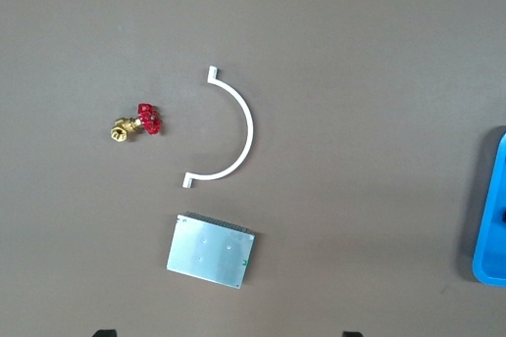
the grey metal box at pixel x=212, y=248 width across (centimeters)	13
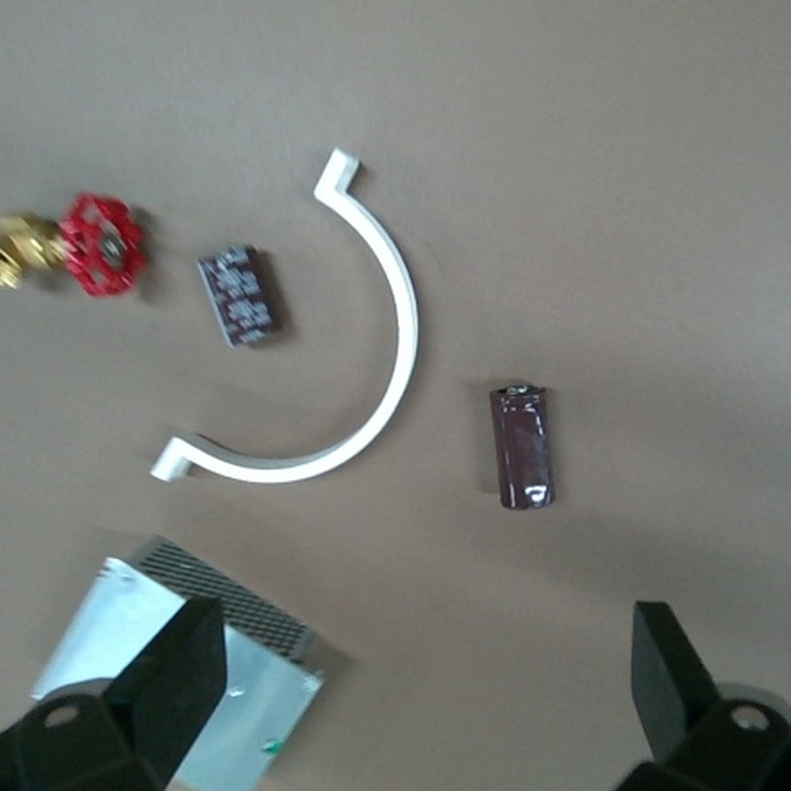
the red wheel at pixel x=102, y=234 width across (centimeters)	4
